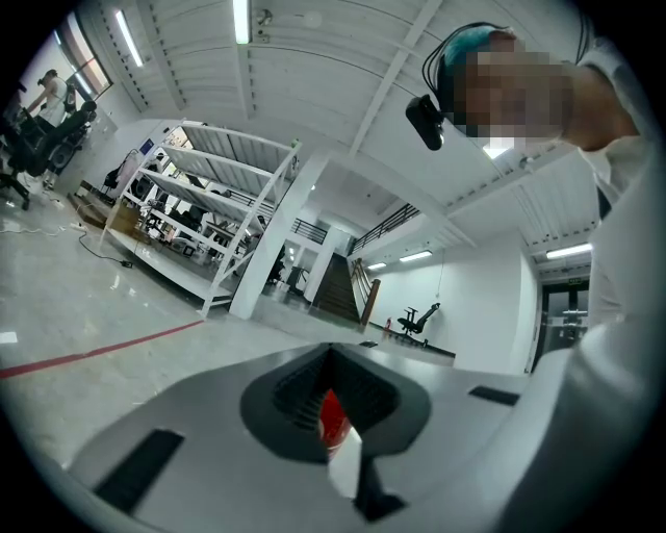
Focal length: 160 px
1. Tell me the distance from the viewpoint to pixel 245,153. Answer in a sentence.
The depth is 1.67 meters.
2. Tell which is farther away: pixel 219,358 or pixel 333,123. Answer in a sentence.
Pixel 333,123 is further away.
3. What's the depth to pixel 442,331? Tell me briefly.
Around 2.89 meters.
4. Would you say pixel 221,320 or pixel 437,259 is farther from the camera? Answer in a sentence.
The farther one is pixel 437,259.
